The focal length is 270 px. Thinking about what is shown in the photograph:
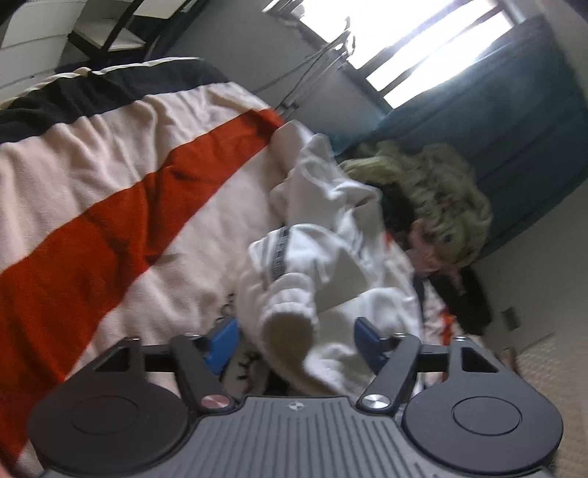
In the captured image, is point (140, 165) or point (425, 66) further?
point (425, 66)

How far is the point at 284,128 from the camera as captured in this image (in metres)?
0.517

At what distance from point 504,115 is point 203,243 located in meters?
2.005

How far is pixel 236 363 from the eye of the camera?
24.2 centimetres

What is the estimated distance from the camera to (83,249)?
0.174 m

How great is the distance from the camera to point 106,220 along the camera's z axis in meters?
0.202

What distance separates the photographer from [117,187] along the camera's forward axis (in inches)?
8.90

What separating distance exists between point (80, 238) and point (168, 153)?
17.2 cm

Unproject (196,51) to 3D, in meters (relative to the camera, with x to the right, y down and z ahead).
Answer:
(-0.645, -1.305, 1.318)

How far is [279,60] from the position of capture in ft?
4.414

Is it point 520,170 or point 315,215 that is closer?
point 315,215

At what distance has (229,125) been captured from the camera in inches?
18.04

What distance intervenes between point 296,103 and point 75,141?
150.7 centimetres

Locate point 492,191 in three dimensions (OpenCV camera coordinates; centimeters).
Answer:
(143.8, -46.4, 160.8)

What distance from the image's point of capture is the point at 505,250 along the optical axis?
1.766 meters

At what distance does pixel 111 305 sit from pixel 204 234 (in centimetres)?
13.6

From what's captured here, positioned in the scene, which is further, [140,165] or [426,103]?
[426,103]

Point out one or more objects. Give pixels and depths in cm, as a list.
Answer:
- dark blue curtain (515, 129): 129.2 cm
- striped blanket (110, 184): 21.9 cm
